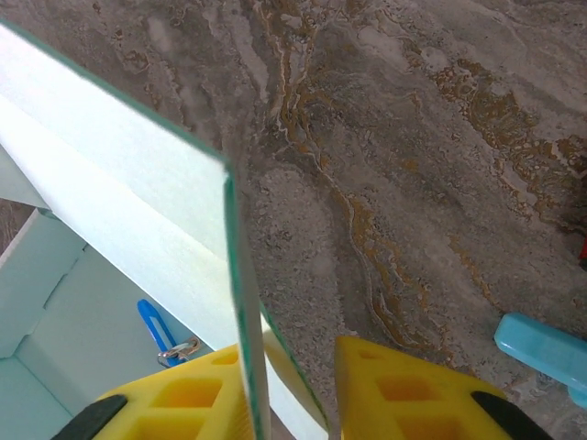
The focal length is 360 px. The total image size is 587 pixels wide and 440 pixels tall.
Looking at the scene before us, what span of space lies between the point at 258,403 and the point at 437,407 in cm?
3.2

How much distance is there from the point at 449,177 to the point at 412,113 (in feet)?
0.141

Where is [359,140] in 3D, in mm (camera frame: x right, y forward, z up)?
(38, 208, 46)

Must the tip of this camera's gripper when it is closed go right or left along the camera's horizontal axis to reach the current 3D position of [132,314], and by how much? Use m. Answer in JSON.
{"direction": "left", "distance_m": 0.101}

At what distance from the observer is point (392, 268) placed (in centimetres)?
19.2

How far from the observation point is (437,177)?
0.639 ft

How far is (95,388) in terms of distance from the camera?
0.216 metres

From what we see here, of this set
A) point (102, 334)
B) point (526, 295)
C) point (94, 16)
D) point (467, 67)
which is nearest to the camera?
point (526, 295)

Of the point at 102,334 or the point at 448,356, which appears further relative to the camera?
the point at 102,334

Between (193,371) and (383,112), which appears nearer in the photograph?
(193,371)

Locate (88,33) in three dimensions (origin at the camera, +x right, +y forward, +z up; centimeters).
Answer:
(-15.6, 26.8, 14.2)

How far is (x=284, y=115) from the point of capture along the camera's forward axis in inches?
8.70

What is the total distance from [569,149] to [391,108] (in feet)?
0.306

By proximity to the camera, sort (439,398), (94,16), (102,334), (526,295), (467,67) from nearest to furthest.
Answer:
1. (439,398)
2. (526,295)
3. (467,67)
4. (102,334)
5. (94,16)

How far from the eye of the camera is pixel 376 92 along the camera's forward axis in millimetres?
211

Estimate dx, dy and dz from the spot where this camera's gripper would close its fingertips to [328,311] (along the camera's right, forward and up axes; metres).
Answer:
(0.018, 0.102, -0.014)

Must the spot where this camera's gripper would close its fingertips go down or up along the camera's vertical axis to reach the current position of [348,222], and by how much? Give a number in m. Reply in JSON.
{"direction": "up", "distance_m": 0.034}

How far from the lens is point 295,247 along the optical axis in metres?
0.206

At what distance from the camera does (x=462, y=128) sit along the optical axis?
0.643ft

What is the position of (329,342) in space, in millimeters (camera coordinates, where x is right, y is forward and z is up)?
(19, 193, -66)

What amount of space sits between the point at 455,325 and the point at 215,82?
0.674 feet

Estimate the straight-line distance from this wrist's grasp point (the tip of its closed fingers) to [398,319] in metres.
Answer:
0.109

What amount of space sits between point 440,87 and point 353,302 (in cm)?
13.1

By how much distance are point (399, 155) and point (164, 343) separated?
0.564 feet

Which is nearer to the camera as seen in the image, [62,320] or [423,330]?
[423,330]

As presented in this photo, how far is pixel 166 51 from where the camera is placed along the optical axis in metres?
0.249

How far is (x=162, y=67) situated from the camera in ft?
0.812
